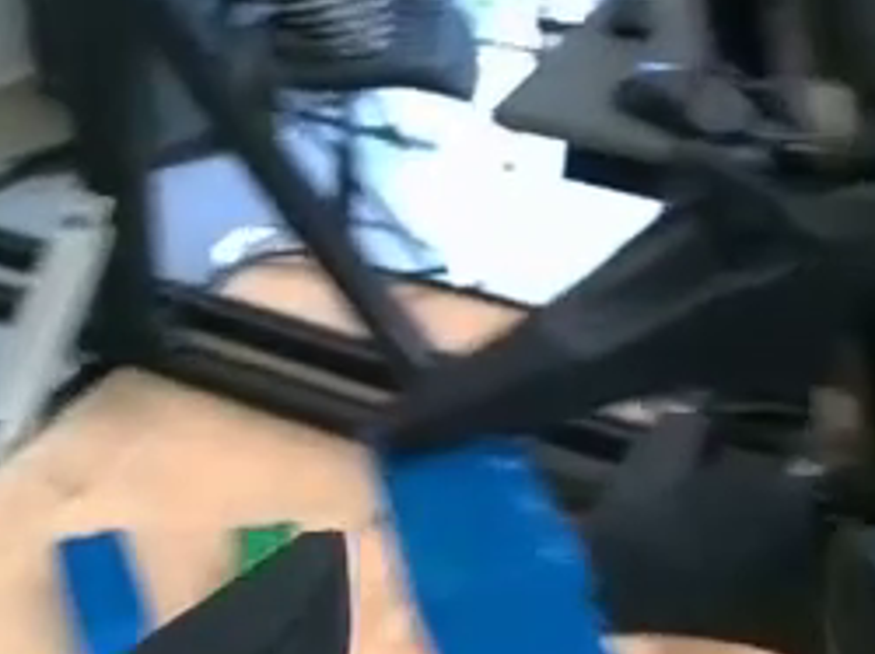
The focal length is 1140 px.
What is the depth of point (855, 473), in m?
0.217
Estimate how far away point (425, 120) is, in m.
2.570
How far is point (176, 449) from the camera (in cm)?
61.1
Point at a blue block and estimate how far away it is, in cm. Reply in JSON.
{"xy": [498, 582], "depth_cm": 15.4}
